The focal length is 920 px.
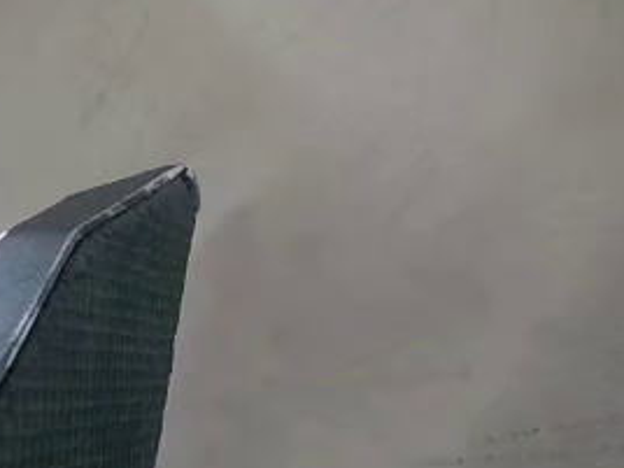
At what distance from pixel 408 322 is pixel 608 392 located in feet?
0.081

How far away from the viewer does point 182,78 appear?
0.140 m

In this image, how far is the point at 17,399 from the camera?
0.066 metres

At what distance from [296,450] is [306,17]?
0.066m

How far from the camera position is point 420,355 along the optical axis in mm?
110

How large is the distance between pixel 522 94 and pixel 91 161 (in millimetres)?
61

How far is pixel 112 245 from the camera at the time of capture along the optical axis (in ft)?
0.271

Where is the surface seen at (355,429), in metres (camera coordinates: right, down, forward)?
(0.005, 0.022, 0.108)

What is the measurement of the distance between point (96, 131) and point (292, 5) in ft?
0.114

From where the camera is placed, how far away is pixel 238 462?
4.26 inches

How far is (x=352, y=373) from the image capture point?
0.363 ft

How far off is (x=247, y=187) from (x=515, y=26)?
0.149 feet

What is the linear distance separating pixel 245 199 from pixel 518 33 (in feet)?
0.151

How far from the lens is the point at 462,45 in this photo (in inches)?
5.21

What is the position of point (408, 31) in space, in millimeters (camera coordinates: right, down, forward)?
(14, -30, 136)

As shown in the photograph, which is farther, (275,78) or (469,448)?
(275,78)

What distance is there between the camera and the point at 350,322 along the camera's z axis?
11.4 cm

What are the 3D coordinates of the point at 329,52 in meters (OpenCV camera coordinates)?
(0.003, -0.027, 0.137)

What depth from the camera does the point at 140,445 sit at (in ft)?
0.281
